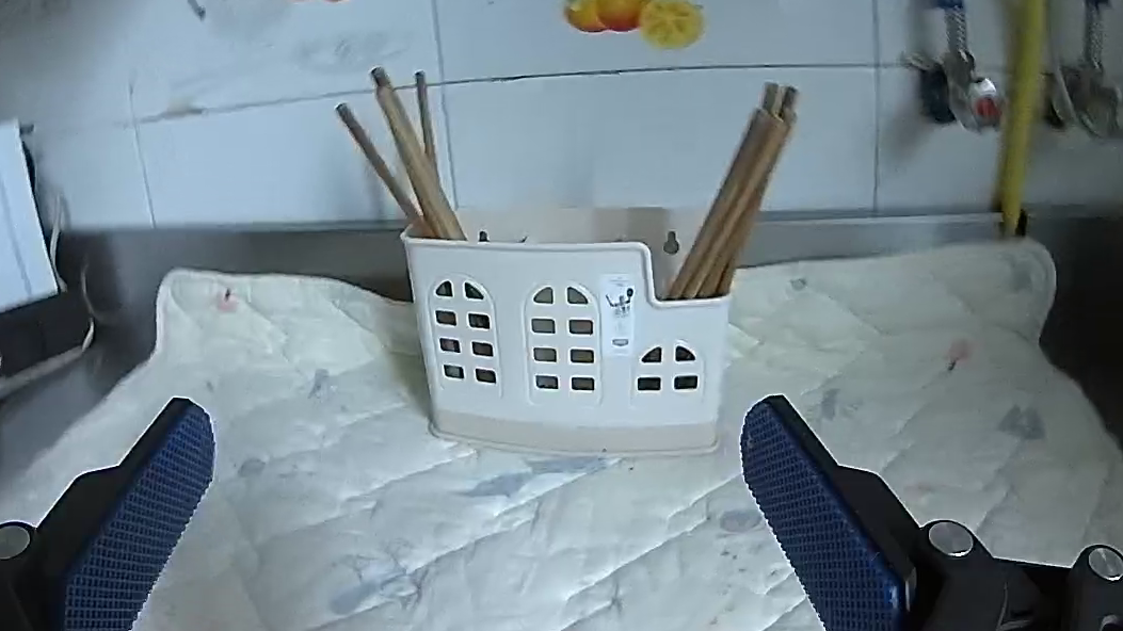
Any idea how wide the white utensil holder is? (Unit: cm) No need to be exact. Don't use digits.
Answer: nineteen centimetres
What is the depth value of the white utensil holder? (Unit: cm) No need to be exact. Don't use digits.
Answer: thirty-eight centimetres
